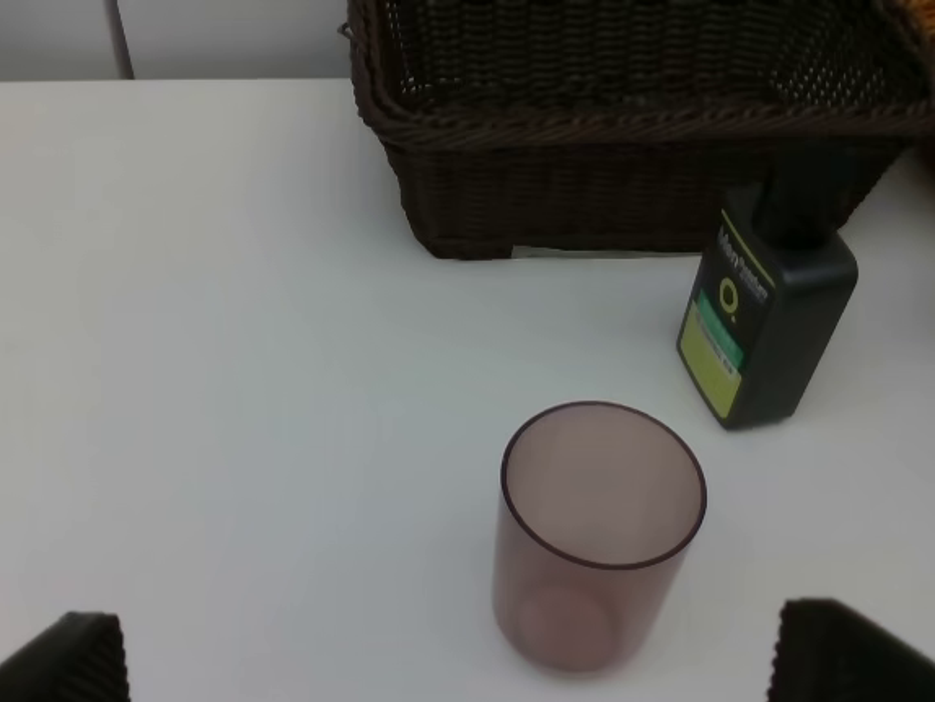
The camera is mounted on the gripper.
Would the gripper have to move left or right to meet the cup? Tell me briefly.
Right, no doubt.
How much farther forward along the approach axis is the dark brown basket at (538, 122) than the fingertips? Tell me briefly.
Around 36.2 centimeters to go.
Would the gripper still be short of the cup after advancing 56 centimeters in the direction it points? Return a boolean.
false
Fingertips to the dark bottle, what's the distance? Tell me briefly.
That's about 31.0 centimeters.
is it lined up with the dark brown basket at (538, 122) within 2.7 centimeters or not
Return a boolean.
false
